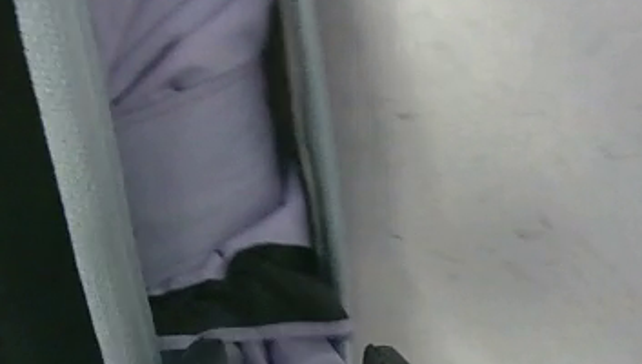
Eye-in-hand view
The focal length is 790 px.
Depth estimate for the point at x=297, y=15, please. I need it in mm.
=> 150 millimetres
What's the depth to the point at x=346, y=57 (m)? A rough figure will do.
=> 0.17 metres
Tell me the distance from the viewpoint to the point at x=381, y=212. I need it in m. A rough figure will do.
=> 0.18 metres
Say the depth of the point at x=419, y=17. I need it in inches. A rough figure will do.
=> 6 inches
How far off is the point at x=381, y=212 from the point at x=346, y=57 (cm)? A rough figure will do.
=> 4 centimetres
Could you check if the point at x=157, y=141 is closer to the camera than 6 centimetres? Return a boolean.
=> false
